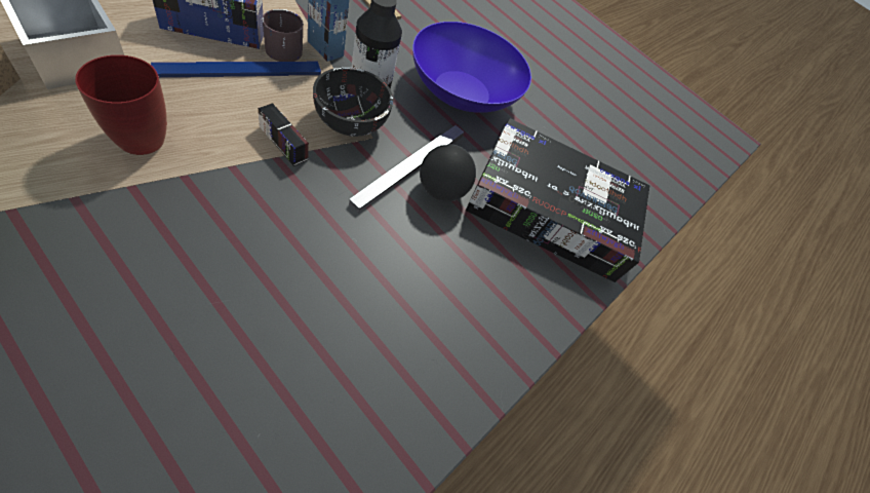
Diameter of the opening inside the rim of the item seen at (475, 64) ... 16.8cm
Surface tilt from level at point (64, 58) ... 90 degrees
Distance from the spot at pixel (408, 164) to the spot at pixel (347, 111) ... 11.5cm
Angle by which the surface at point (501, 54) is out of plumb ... 33 degrees
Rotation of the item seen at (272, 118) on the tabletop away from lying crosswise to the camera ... 47 degrees
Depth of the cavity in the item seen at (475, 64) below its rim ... 5.1cm
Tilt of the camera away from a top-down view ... 35 degrees
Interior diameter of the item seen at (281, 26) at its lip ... 4.8cm
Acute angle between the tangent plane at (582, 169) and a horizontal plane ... 0 degrees
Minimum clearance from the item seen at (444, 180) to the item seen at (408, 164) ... 1.3cm
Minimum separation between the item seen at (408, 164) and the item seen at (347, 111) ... 5.0cm
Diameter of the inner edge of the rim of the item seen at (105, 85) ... 6.4cm
